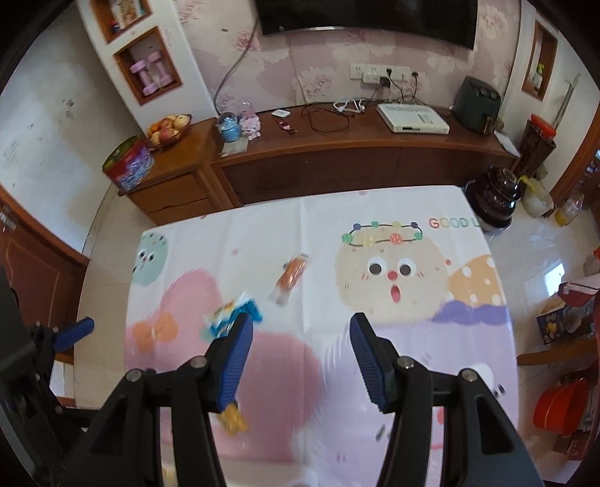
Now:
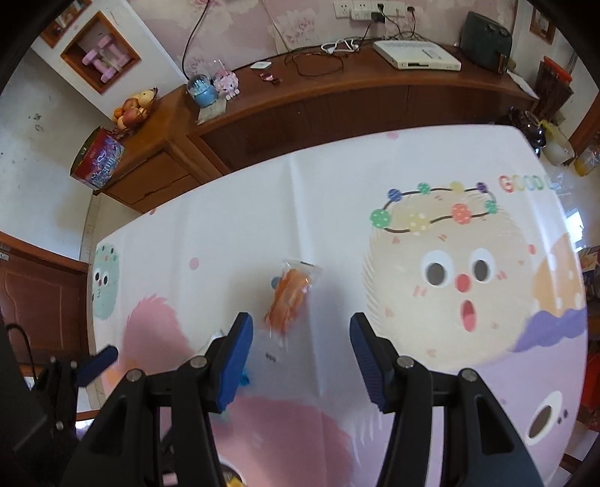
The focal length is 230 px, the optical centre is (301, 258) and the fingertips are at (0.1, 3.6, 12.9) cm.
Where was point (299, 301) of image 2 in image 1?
[297, 275]
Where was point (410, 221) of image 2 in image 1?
[363, 240]
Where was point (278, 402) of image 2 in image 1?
[277, 334]
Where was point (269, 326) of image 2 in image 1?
[280, 286]
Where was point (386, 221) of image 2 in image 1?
[350, 240]
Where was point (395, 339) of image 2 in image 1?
[349, 301]
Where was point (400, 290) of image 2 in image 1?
[354, 275]
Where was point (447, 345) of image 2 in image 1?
[381, 309]
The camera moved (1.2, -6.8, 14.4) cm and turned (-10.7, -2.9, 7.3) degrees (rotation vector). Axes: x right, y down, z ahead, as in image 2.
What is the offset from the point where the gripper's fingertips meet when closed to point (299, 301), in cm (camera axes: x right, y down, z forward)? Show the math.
In image 1: (297, 275)
Lens distortion: small
Corrected for the turn = (297, 275) rotated by (10.7, 2.9, -7.3) degrees = (308, 232)
Shift in y = 232 - 301 = -69 px
Pixels from centre = 232 - 258 = -26 px
Depth = (focal length * move down - pixels from centre * move ahead) / shift = (230 * (-6.8) - (-26) * 14.4) / (-69) = (-1564 - (-374.4)) / (-69) = -1189.6 / (-69) = 17.2 cm
Right of the camera = (x - centre x) * depth / focal length = (299 - 301) * 17.2 / 230 = -0.1 cm
Down from the camera = (y - centre y) * depth / focal length = (301 - 258) * 17.2 / 230 = 3.2 cm
From the fingertips = (right, down, depth) - fingertips = (-0.1, 3.2, 17.2) - (0.1, 3.6, 12.9) = (-0.2, -0.4, 4.3) cm
Between the fingers? no
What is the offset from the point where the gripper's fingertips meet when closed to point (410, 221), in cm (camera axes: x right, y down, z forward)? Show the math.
In image 1: (363, 240)
Lens distortion: too large to triangulate
Estimated depth ≈ 17.0 cm
Right of the camera ≈ 8.9 cm
Down from the camera ≈ -3.0 cm
From the fingertips = (right, down, depth) - fingertips = (8.9, -3.0, 17.0) - (0.1, 3.6, 12.9) = (8.8, -6.6, 4.1) cm
Between the fingers? no
